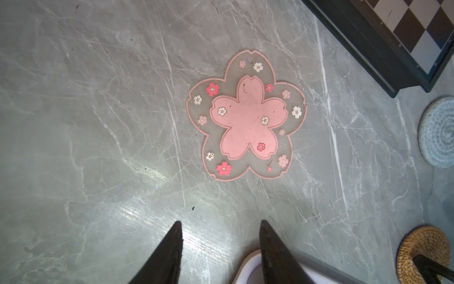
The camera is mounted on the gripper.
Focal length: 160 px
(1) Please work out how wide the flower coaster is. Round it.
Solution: approximately 14 cm
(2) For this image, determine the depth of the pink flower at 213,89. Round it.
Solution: approximately 19 cm
